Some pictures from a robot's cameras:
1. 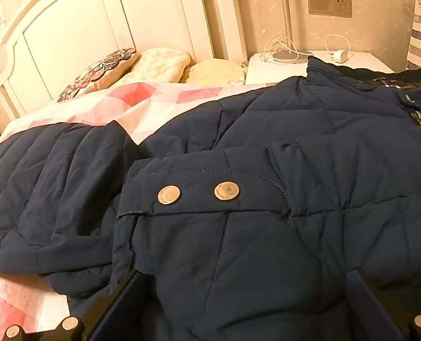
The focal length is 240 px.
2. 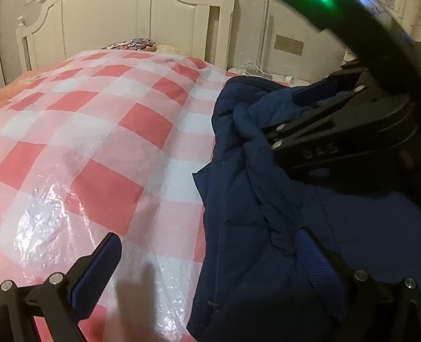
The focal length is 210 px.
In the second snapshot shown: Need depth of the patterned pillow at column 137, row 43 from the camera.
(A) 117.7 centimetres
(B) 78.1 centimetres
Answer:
B
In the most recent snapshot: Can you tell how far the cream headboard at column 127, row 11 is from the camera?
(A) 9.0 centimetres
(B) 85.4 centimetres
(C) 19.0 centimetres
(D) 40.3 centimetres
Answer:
B
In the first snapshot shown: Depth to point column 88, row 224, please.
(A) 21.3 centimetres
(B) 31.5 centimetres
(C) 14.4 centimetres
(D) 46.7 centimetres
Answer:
C
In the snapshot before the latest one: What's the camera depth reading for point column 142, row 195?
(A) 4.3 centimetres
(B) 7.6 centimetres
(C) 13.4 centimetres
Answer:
C
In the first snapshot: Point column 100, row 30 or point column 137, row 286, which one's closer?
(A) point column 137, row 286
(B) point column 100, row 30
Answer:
A
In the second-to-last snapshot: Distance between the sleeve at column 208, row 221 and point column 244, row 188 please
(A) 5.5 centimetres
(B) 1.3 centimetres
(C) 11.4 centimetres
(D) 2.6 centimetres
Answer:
D
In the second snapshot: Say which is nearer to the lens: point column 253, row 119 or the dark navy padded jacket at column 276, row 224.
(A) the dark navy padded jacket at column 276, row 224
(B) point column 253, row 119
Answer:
A
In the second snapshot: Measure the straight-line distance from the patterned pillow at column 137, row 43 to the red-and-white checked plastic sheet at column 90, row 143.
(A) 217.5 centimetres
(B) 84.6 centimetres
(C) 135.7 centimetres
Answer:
B
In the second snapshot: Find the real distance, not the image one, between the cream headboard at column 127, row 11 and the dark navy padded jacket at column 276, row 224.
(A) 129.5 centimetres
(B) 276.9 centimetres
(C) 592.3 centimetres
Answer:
A
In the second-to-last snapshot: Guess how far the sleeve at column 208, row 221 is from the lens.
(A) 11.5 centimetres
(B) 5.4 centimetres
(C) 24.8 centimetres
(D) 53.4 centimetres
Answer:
A
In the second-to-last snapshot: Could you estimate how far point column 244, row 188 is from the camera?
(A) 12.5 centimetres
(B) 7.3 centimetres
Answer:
A
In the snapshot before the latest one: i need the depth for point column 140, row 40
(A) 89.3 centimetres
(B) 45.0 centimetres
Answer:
A
